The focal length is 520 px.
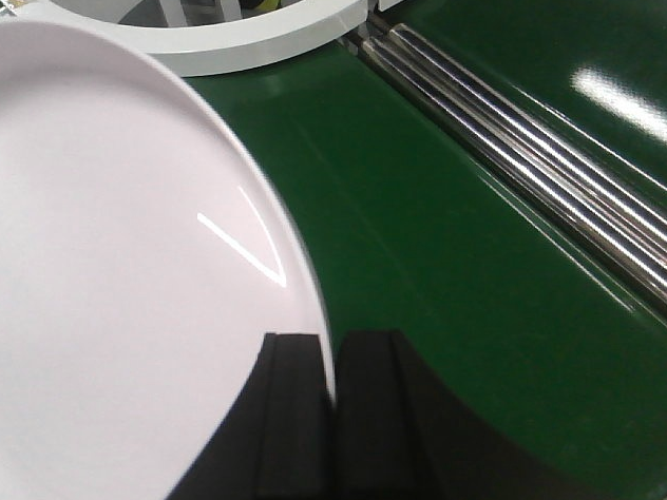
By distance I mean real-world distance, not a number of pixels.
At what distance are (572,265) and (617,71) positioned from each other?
0.236 metres

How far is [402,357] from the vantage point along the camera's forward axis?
9.8 centimetres

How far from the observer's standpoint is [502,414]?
37.2 cm

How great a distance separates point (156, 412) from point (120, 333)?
26mm

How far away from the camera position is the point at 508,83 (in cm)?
52.5

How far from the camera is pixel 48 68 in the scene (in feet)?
0.471

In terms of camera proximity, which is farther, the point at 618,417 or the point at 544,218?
the point at 544,218

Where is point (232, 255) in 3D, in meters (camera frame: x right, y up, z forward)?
(-0.027, -0.002, 0.142)

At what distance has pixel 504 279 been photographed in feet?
1.378

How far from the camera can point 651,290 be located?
40.9 centimetres

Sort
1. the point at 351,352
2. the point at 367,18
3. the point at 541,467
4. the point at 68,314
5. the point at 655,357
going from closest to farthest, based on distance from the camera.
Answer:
1. the point at 541,467
2. the point at 351,352
3. the point at 68,314
4. the point at 655,357
5. the point at 367,18

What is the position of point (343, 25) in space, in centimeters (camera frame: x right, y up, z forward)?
(1.1, 24.1, 55.5)

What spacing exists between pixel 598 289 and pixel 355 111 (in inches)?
10.73

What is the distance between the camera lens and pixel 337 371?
0.097m

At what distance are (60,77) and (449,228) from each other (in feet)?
1.144

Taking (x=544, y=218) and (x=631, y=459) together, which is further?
(x=544, y=218)

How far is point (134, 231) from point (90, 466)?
2.84 inches

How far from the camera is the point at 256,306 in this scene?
14.1 cm

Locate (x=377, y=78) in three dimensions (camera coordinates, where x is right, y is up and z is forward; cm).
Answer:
(4.5, 17.9, 54.0)

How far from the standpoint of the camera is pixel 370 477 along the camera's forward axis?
0.075 metres

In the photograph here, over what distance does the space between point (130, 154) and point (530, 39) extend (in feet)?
1.725

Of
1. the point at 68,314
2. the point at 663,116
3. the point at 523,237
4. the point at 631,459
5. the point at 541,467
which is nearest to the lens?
the point at 541,467

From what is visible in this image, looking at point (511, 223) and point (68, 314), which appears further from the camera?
point (511, 223)
